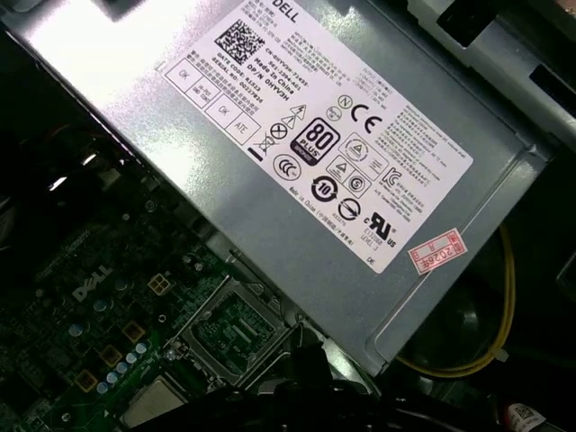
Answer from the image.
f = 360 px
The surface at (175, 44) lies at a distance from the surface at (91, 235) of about 16.8 cm.
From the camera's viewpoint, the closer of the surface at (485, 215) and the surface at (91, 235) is the surface at (485, 215).
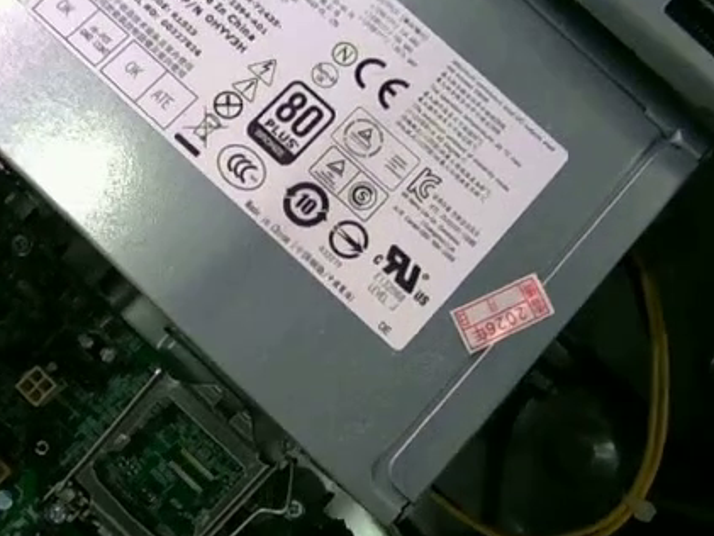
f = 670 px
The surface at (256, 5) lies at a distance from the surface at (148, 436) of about 16.4 cm.
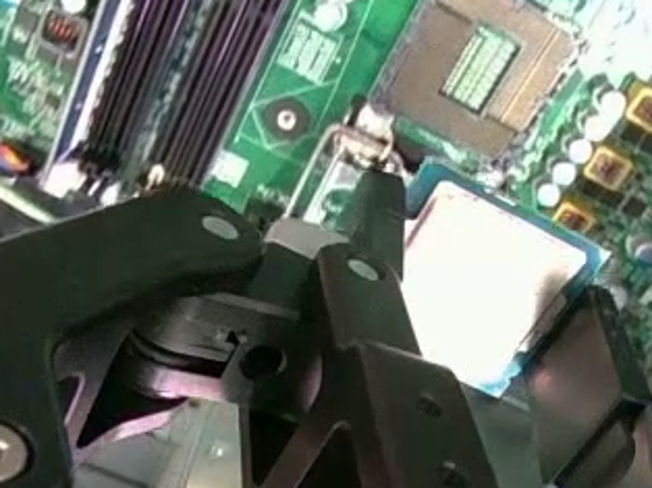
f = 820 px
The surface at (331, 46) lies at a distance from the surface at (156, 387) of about 13.3 cm.
